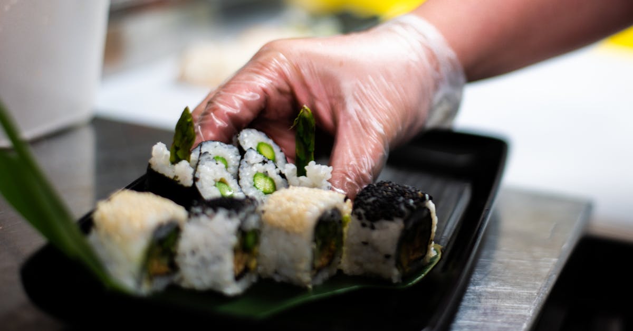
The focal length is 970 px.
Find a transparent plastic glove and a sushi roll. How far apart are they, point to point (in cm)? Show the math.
Transparent plastic glove: at (343, 94), depth ≈ 54.0 cm
Sushi roll: at (137, 239), depth ≈ 41.4 cm
Gap in the image plane ≈ 11.5 cm
Depth gap = 54.0 - 41.4 = 12.6 cm
Total distance = √(gap in the image plane² + depth gap²) = √(11.5² + 12.6²) = 17.1 cm
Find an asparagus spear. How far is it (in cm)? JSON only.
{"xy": [304, 139], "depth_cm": 49.9}
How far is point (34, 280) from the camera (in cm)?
41.3
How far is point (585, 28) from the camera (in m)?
0.60
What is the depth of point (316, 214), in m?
0.44
